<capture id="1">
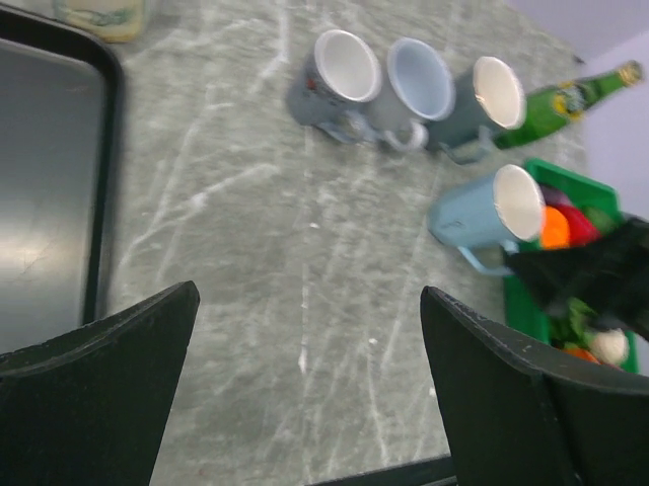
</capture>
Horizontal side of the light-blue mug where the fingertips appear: left
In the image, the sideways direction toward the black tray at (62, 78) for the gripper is left.
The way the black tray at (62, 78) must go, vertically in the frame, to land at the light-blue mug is down.
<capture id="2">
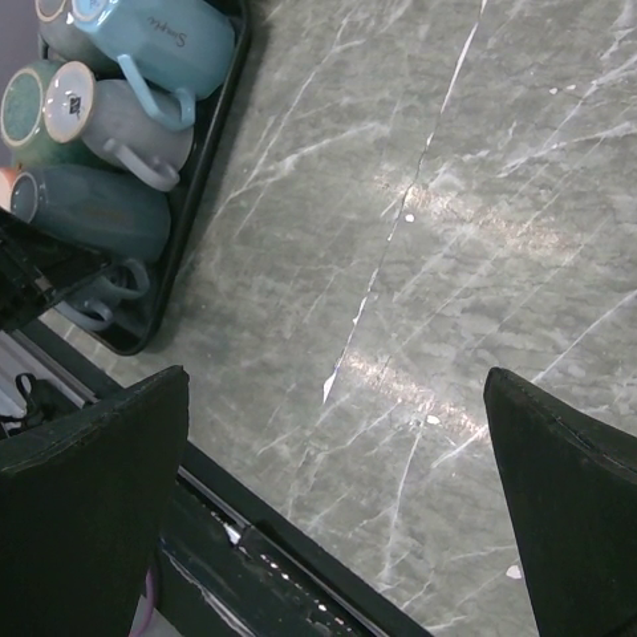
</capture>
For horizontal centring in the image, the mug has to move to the right.
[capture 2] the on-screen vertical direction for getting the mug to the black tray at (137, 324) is down
